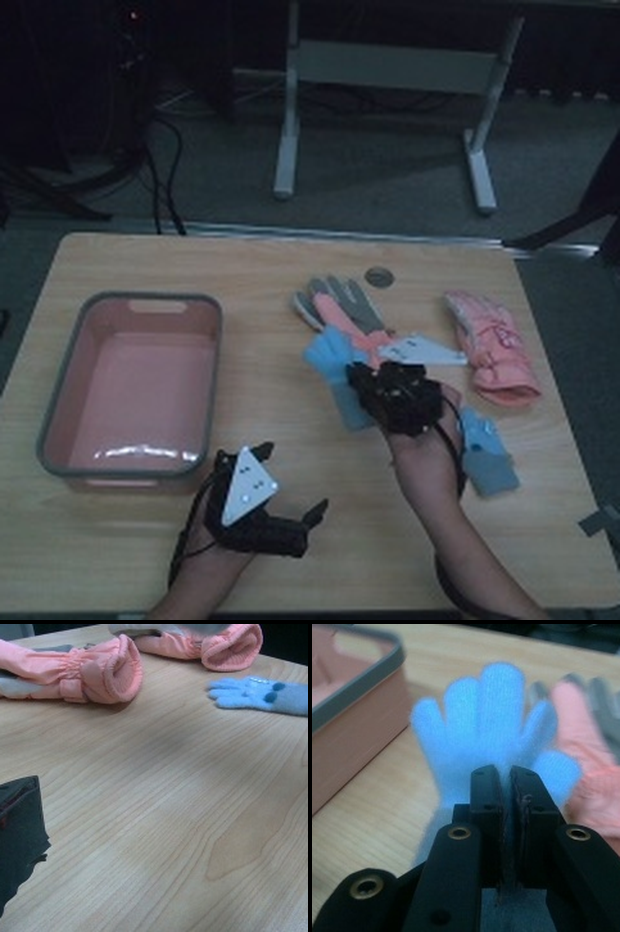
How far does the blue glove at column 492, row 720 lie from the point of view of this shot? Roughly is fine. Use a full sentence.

The photo places the blue glove at column 492, row 720 at a depth of 4in.

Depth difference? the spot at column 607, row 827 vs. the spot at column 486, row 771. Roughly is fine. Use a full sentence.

The depth gap between the spot at column 486, row 771 and the farther spot at column 607, row 827 is 3in.

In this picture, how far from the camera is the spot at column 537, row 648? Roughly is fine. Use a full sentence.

The spot at column 537, row 648 lies at roughly 16in from the camera.

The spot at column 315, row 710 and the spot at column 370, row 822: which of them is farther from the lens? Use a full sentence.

Between the spot at column 315, row 710 and the spot at column 370, row 822, the one lying at greater depth is the spot at column 370, row 822.

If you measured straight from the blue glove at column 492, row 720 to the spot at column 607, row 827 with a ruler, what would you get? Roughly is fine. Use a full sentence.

Between the blue glove at column 492, row 720 and the spot at column 607, row 827, the distance is 4in.

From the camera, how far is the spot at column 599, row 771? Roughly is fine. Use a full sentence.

Seen from the camera, the spot at column 599, row 771 lies at a depth of 8in.

